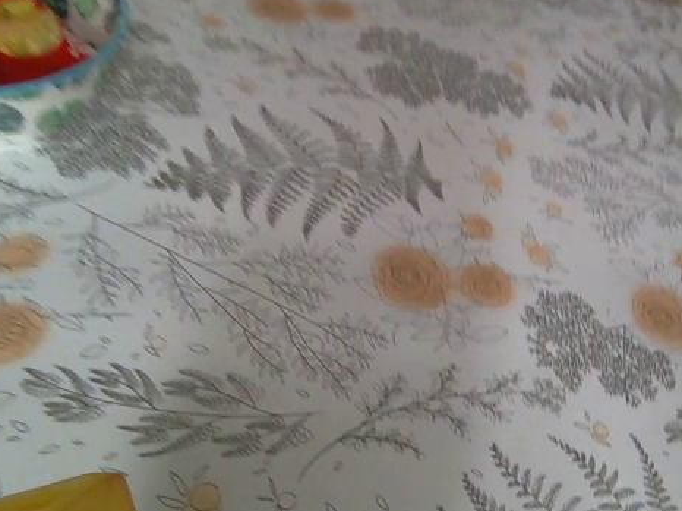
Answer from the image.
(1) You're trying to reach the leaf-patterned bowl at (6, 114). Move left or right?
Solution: left
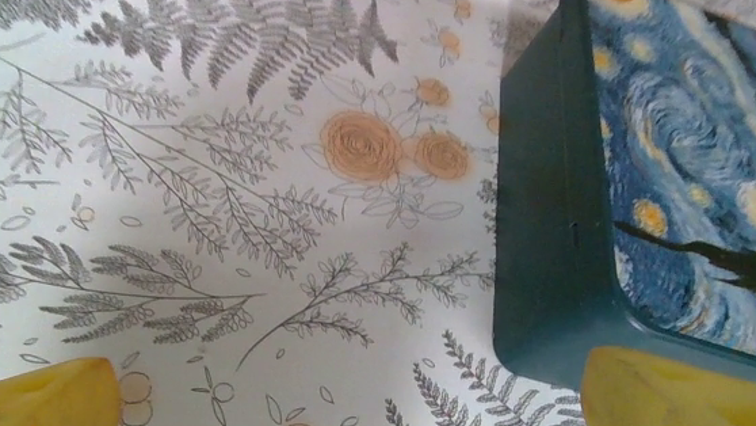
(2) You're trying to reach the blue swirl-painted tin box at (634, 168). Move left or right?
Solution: right
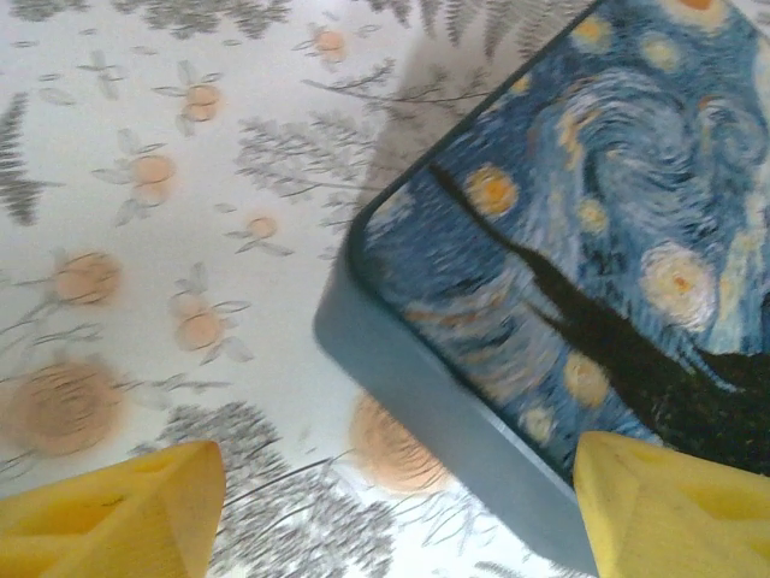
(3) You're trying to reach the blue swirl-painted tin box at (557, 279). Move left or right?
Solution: right
